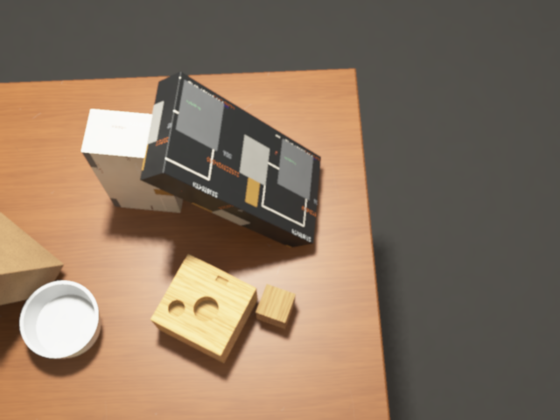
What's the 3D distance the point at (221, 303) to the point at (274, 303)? 0.057 metres
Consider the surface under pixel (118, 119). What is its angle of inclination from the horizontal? 0°
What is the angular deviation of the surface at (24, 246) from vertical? 27°
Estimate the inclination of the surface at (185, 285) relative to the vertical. 90°
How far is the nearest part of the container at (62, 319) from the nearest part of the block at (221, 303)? 0.058 metres
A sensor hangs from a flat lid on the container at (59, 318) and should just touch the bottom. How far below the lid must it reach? 0.030 metres
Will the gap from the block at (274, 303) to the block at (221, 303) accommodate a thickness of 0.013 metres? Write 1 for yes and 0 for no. 0
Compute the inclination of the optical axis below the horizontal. 69°
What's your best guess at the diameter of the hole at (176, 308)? 0.018 metres
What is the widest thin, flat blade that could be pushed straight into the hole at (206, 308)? 0.027 metres
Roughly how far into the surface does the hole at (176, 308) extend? 0.014 metres
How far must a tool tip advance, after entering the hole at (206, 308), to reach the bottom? 0.017 metres
